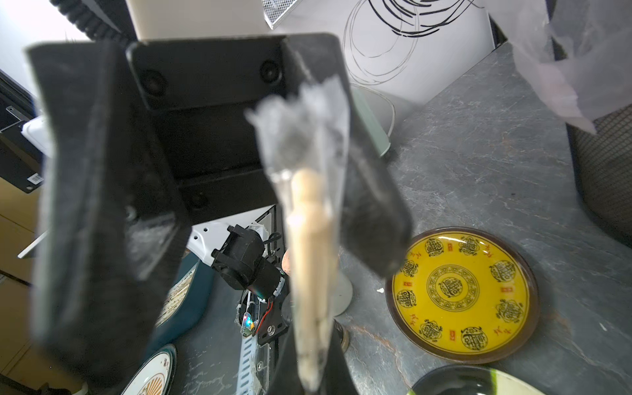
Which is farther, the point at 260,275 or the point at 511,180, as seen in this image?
the point at 260,275

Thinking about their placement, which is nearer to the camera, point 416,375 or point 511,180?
point 416,375

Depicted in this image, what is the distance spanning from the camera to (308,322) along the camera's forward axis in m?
0.06

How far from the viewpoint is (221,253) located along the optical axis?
359mm

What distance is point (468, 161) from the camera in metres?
0.38

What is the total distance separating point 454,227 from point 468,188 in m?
0.08

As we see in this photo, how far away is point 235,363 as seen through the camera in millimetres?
392

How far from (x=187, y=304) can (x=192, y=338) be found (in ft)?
0.25

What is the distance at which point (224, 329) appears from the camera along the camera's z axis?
47.1 centimetres

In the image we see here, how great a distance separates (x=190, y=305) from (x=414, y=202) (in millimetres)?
543

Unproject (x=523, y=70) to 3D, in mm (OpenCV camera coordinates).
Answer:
(140, -80, 153)

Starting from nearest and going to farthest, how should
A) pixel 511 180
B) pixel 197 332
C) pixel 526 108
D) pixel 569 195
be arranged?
pixel 569 195 → pixel 511 180 → pixel 526 108 → pixel 197 332

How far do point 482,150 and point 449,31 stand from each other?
0.38 m

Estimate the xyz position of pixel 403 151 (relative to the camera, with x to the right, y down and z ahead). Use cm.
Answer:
(19.4, -9.6, 50.4)

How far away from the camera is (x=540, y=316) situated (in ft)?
0.70

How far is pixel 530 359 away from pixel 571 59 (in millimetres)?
221

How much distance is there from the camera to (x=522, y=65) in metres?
0.15

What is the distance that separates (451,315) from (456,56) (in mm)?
624

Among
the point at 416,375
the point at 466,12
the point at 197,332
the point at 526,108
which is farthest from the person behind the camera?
the point at 466,12

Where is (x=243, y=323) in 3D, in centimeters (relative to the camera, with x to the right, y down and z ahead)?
(-13.9, 22.4, 41.9)

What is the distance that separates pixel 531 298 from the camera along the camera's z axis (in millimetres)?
213

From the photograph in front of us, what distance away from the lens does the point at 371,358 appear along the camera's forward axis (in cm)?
27.4

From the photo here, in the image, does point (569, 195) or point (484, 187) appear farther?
point (484, 187)
